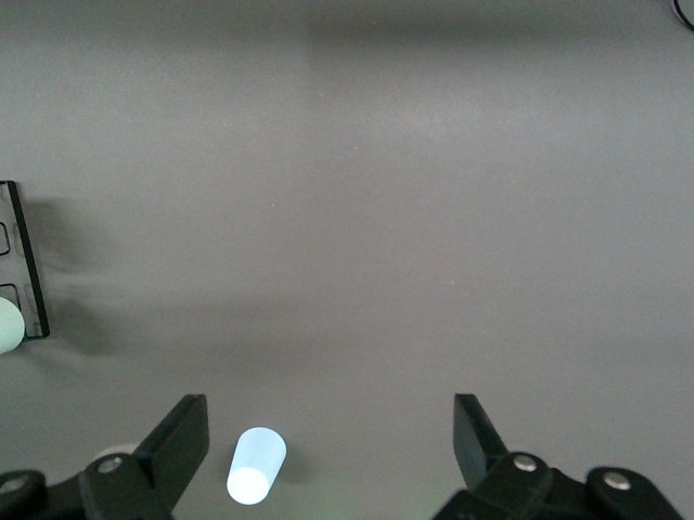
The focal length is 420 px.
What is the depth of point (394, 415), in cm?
63.3
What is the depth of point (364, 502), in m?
0.664
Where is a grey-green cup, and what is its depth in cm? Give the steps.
Location: (8, 326)
Edges: (13, 303), (13, 350)
Size in pixels = 350 - 303 = 47 px
Physical size ≈ 6.0 cm
Distance from the camera = focal length · physical size / size in pixels = 420 · 6.0 / 47 = 53.6 cm
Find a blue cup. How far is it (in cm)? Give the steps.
Location: (257, 466)
Edges: (232, 458), (278, 473)
Size in pixels = √((278 - 232)² + (473 - 458)²) = 48 px
Physical size ≈ 6.7 cm
Distance from the camera = focal length · physical size / size in pixels = 420 · 6.7 / 48 = 58.6 cm
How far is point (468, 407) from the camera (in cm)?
13.6
